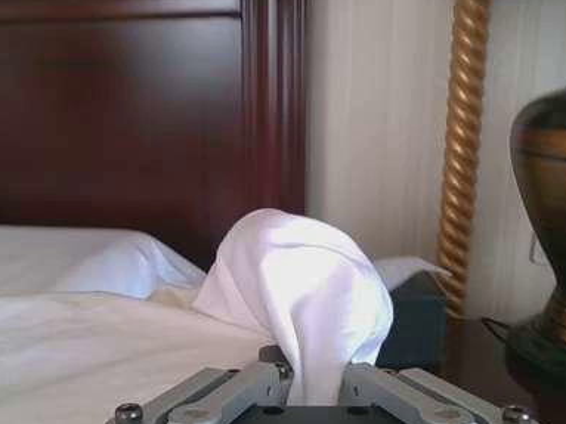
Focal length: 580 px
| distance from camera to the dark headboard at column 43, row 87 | 80 centimetres |
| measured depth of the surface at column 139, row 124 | 79 centimetres |
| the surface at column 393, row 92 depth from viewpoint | 78 centimetres |
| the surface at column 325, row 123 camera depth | 80 centimetres |
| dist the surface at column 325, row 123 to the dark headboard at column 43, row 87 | 39 centimetres |
